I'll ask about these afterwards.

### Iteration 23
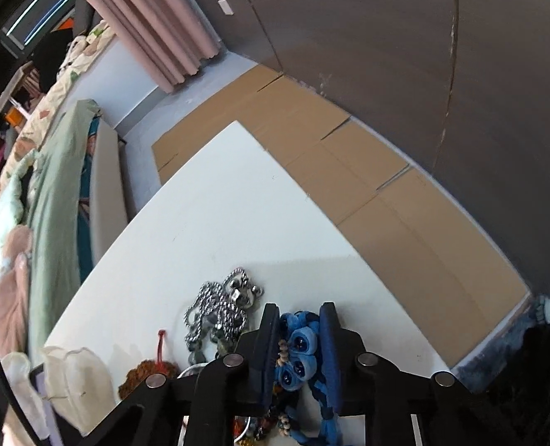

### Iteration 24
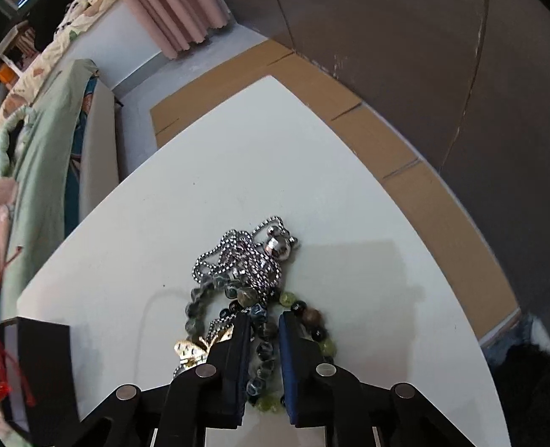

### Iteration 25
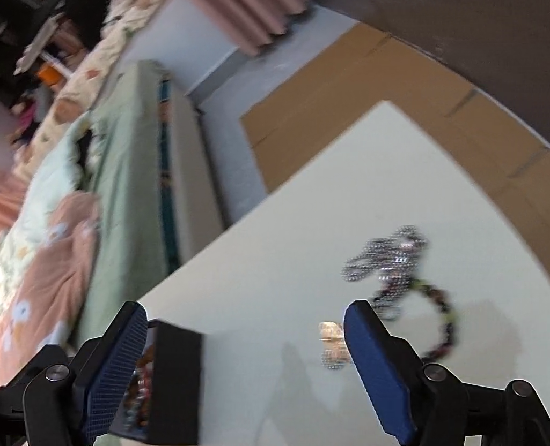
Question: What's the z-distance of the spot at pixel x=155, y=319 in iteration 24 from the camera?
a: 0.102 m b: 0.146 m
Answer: b

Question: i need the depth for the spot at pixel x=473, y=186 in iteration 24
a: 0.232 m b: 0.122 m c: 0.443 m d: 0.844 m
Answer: c

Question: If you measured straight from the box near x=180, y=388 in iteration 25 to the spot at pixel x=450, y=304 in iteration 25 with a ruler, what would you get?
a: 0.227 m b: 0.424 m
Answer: a

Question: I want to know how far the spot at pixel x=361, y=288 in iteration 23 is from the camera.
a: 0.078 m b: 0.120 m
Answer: b

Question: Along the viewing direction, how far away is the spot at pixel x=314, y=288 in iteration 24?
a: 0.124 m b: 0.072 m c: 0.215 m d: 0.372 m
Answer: a

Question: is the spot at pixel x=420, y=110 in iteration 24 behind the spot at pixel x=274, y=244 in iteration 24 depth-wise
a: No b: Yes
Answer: b

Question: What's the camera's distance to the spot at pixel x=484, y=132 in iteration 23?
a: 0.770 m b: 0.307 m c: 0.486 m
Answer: b

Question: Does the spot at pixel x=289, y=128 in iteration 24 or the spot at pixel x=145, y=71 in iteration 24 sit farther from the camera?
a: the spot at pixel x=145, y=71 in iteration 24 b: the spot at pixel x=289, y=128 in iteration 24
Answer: a

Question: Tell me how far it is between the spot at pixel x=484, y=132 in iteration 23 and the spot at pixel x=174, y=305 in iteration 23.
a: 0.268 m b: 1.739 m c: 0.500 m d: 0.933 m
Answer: c

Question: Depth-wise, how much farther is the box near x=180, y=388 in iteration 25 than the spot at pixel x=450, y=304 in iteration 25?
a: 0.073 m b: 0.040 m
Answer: a

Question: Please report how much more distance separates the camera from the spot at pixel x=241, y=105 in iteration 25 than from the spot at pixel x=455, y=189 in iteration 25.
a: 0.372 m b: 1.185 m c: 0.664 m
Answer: b

